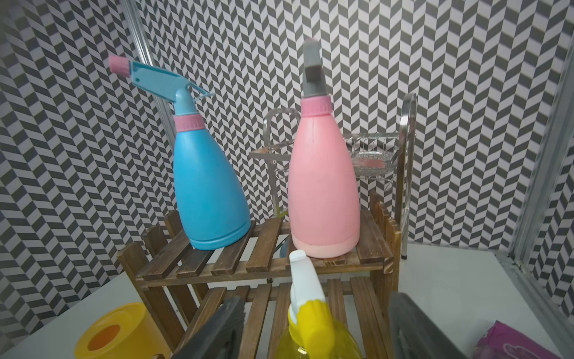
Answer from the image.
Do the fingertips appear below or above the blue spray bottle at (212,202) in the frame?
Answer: below
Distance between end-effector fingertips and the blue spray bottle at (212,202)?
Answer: approx. 0.178 meters
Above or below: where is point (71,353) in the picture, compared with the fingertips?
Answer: below
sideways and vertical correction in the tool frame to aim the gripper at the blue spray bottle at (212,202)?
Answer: 0.106 meters left and 0.033 meters down
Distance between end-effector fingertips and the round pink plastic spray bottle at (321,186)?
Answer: approx. 0.109 meters
